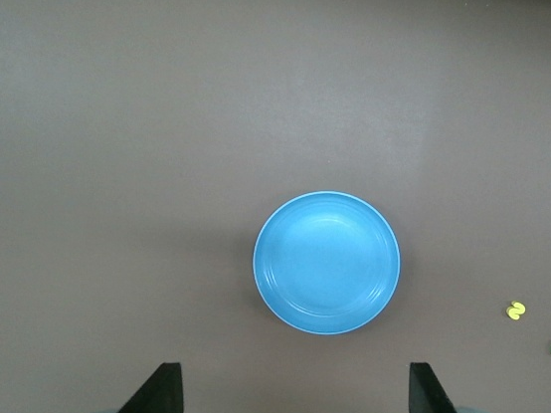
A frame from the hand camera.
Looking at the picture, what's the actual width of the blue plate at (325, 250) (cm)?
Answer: roughly 19.6 centimetres
